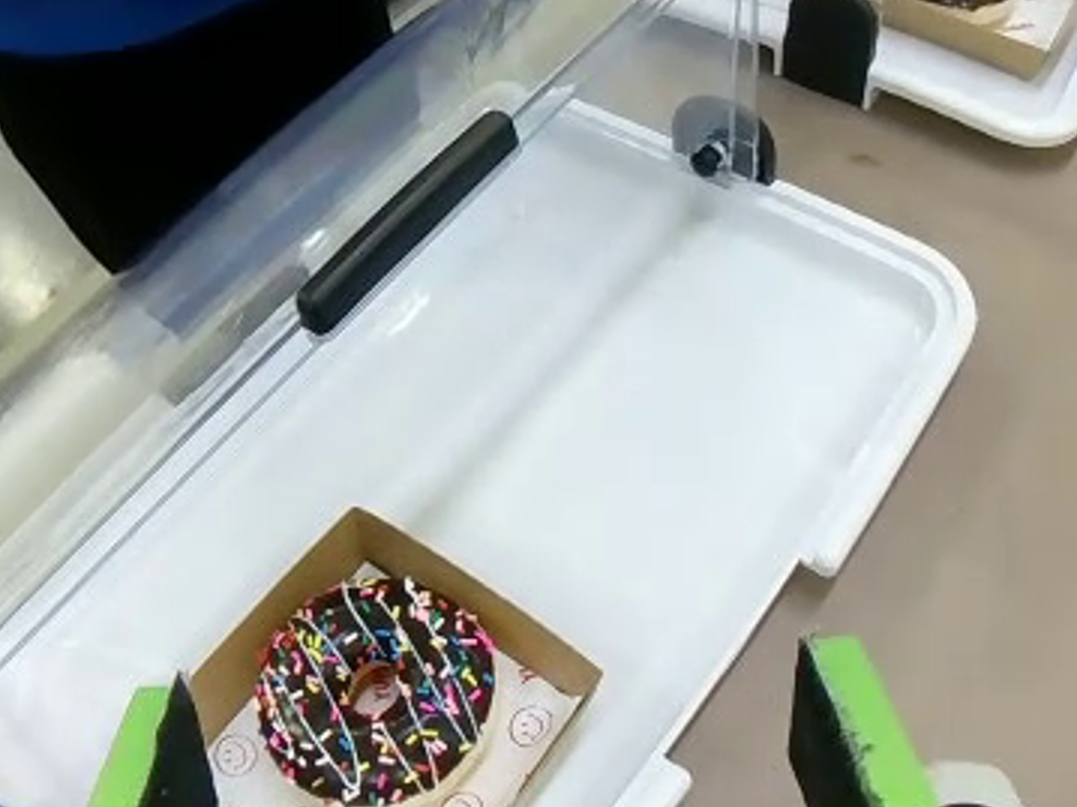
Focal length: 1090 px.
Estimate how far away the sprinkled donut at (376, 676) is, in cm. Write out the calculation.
Physical size ≈ 9.0 cm
Opposite edges: (317, 797), (429, 591)
Size in the image = √((429 - 317)² + (797 - 591)²) = 234 px
Depth = focal length × physical size / size in the image = 1090 × 9.0 / 234 = 41.9 cm
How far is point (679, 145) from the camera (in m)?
0.537
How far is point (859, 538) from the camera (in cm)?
44.2
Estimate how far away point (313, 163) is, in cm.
36.0
